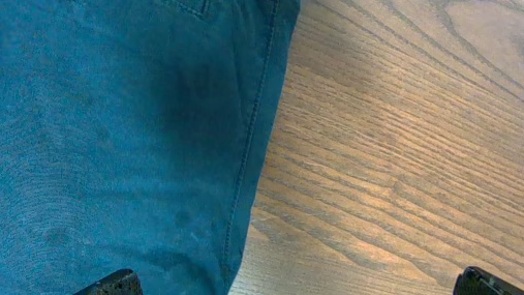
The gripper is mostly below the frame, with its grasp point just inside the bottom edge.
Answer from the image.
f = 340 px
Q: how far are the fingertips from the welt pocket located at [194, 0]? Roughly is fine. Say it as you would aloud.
nineteen centimetres
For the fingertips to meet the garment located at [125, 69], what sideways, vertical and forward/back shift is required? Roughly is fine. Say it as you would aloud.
left ten centimetres; up four centimetres; forward twelve centimetres
